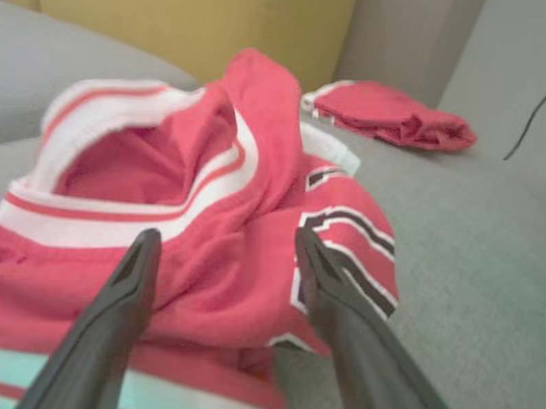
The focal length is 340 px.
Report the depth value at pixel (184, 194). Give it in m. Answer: 0.120 m.
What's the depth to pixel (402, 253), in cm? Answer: 22.2 cm.
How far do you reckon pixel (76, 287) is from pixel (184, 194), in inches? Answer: 1.9 in.
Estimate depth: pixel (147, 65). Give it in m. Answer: 0.612 m.
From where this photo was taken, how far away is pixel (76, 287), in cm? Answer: 8.4 cm.
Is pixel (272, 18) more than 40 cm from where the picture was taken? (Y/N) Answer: Y.
